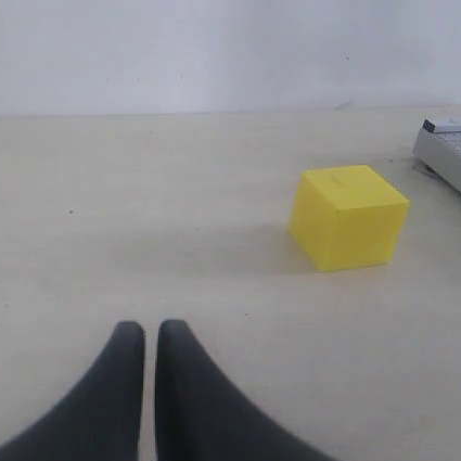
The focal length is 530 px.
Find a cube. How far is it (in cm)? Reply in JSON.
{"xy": [348, 215], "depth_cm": 39.6}
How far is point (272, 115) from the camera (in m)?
0.687
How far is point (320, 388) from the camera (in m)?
0.326
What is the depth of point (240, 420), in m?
0.073
